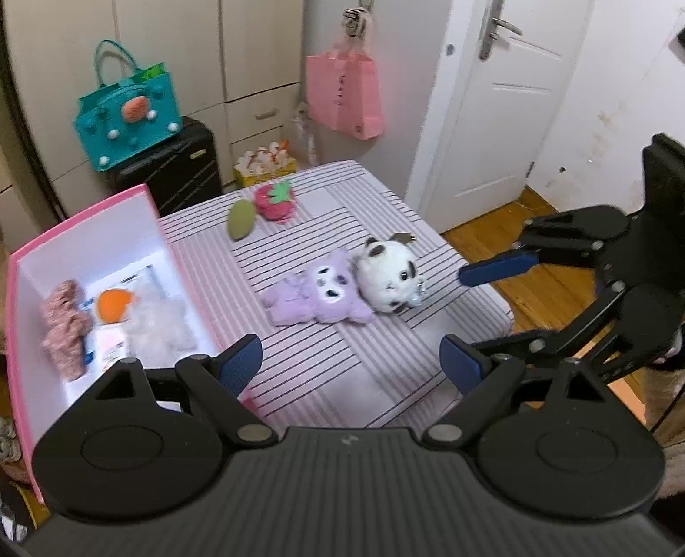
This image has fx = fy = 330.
- Find the distance between pixel <573, 29> and the camera.
- It's about 764 millimetres away.
- How long would a straight line from pixel <188, 395> to pixel <573, 29> be?
- Somewhere around 1594 millimetres.
- How much extra depth does pixel <574, 196> have over pixel <188, 395>?
- Estimated 1244 millimetres.
- Is pixel <363, 217> nearer to the camera than pixel <380, 395>, or the other way round?
- Looks like pixel <380, 395>.
- Where along the depth axis is pixel <290, 284>, counting from the camera?
- 343 millimetres from the camera.
- Report the depth value at pixel <555, 60>.
- It's about 868 millimetres away.
